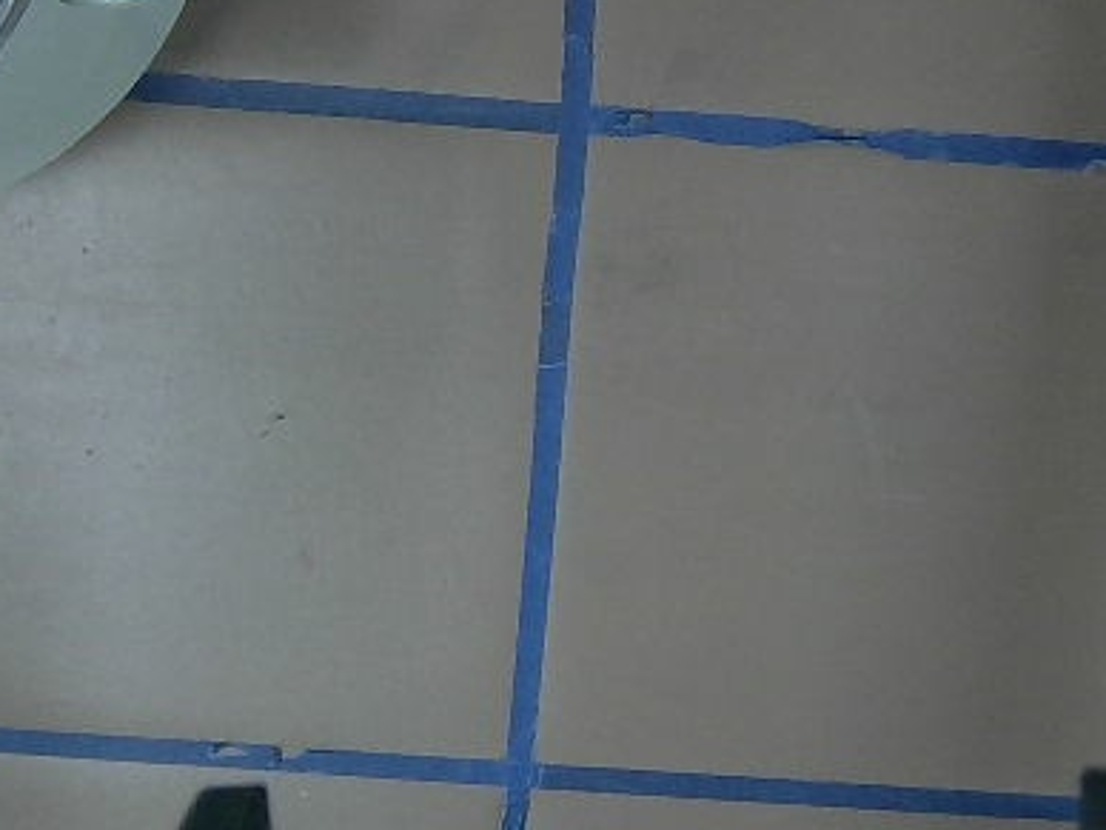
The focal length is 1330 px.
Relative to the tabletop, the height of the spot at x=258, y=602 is 0.0 in.
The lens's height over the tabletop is 17.4 in.
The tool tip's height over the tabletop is 11.7 in.
